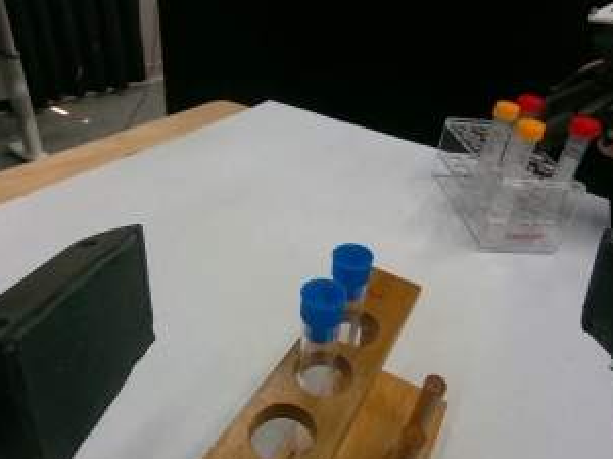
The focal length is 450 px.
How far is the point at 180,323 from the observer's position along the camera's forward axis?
30.2cm

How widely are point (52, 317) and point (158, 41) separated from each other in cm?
296.6

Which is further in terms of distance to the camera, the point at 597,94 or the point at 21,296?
the point at 597,94

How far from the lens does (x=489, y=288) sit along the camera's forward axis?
36.4cm

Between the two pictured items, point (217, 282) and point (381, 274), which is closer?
point (381, 274)

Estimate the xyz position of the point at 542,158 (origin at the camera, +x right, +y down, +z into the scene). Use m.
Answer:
(0.236, -0.072, 0.432)

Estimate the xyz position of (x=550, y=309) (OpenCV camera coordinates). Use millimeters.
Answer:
(197, 64, 349)

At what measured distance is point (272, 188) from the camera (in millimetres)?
471

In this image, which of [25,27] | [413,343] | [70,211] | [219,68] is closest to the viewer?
[413,343]

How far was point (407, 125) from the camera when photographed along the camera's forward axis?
1219 mm

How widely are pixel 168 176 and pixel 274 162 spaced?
12.2cm

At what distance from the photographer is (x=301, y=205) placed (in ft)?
1.474

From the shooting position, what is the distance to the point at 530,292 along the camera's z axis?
364 mm

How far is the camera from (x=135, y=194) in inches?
17.18

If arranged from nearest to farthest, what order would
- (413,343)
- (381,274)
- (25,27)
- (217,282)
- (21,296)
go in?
1. (21,296)
2. (381,274)
3. (413,343)
4. (217,282)
5. (25,27)

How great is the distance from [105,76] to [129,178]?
7.518ft

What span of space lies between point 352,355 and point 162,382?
0.137 m

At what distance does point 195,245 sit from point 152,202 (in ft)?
0.267

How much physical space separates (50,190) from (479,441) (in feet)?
1.360

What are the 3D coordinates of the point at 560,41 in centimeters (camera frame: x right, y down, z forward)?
(55.4, -41.0, 93.5)

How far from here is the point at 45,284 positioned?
0.065 m

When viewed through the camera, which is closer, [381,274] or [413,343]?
[381,274]

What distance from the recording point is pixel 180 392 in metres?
0.258
